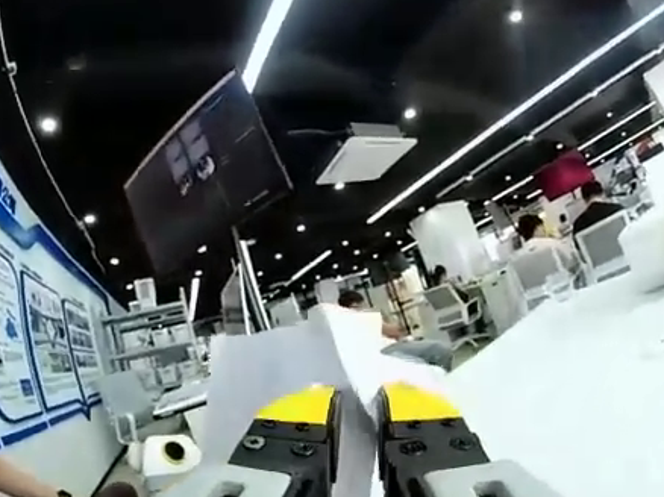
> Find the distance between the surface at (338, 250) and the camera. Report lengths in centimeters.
About 522.3 cm
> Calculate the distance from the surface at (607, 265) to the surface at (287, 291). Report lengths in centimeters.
About 440.3 cm
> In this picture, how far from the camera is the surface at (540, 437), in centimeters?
About 25.0 cm
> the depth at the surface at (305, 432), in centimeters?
About 7.8 cm
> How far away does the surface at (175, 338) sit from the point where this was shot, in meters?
About 4.174 m
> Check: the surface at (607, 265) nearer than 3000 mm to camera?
Yes
